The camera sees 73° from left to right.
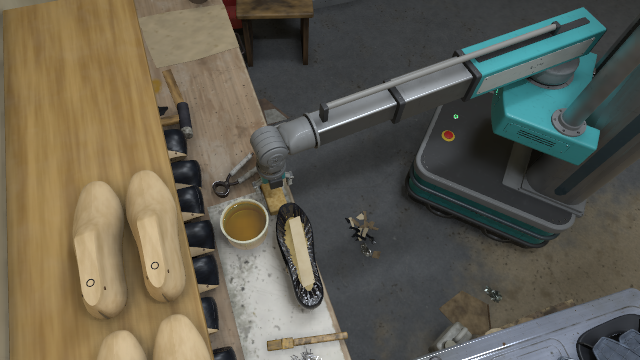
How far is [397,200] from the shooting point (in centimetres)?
175.6

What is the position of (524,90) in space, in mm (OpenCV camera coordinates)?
(564, -247, 1200)

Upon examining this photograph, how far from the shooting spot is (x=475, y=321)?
1.538m

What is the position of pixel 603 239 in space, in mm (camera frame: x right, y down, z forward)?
(1115, 234, 1711)

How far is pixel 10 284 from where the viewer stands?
0.724m

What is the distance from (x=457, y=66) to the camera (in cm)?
103.2

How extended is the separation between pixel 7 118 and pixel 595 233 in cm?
194.7

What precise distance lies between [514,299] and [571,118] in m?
0.763

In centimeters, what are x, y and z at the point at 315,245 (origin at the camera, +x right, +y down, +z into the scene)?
(-1.7, 24.8, 165.0)

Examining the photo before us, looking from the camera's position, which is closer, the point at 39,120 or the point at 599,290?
the point at 39,120

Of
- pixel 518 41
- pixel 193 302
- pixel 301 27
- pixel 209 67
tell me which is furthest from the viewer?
pixel 301 27

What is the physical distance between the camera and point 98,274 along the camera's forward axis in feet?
2.167

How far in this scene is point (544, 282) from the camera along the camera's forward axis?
63.69 inches

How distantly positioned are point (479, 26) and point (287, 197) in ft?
5.452

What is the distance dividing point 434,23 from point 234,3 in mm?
1039

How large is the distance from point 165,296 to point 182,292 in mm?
40

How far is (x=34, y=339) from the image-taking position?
2.246 feet

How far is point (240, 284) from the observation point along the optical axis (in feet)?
3.424

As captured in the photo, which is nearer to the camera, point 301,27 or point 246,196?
point 246,196

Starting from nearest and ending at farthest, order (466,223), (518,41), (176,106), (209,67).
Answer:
1. (518,41)
2. (176,106)
3. (209,67)
4. (466,223)

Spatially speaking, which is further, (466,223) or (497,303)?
(466,223)

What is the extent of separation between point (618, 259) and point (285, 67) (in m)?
1.609

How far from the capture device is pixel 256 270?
1.062 meters
